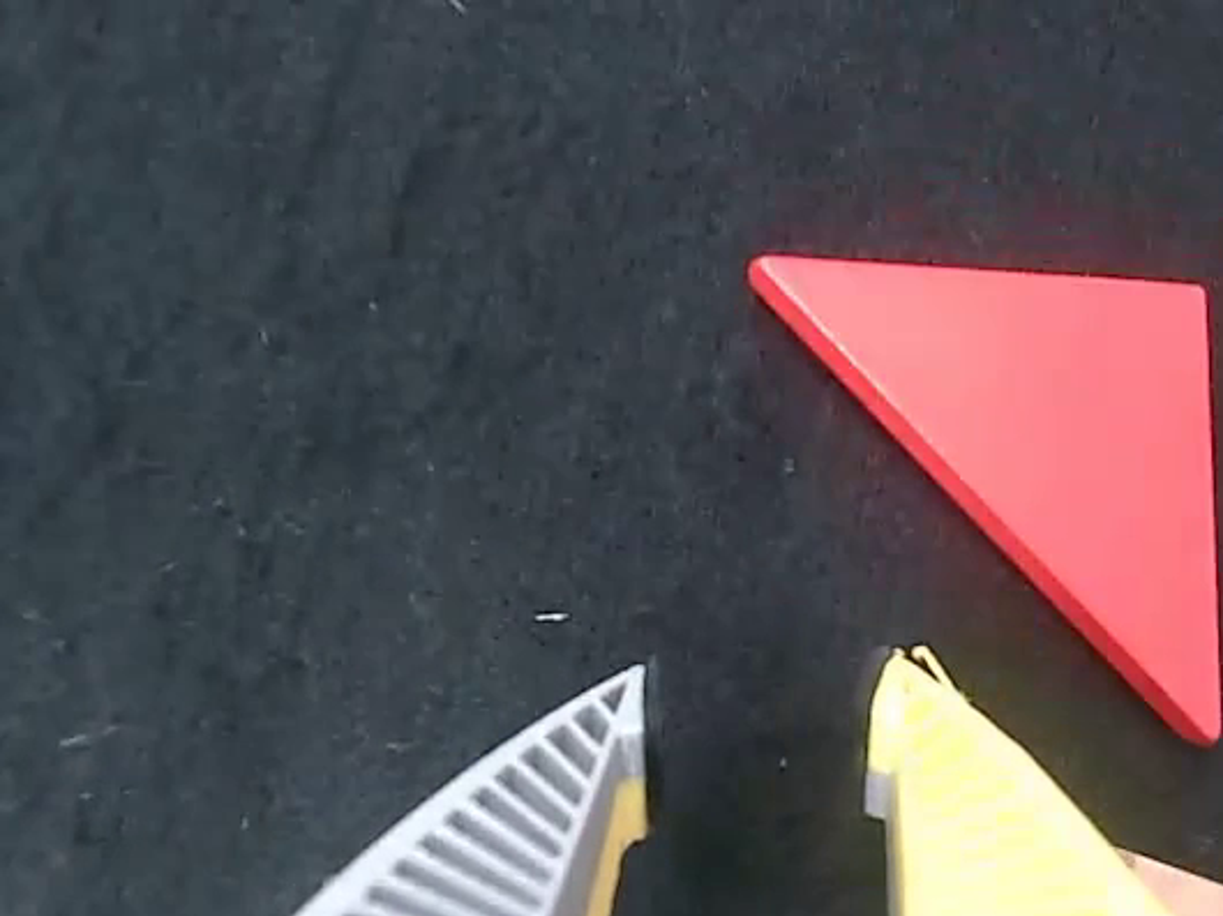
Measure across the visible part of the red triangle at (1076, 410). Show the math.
Physical size ~ 5.1 cm
Edges: (968, 515), (1204, 288)
Size in pixels = sqrt((1204 - 968)**2 + (515 - 288)**2) = 327 px
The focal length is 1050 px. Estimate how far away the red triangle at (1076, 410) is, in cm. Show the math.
Distance = focal length * physical size / size in pixels = 1050 * 5.1 / 327 = 16.4 cm
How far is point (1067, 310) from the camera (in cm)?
15.8
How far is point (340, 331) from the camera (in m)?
0.150
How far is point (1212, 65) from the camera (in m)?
0.170
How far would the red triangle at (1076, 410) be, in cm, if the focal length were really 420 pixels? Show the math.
Distance = focal length * physical size / size in pixels = 420 * 5.1 / 327 = 6.6 cm
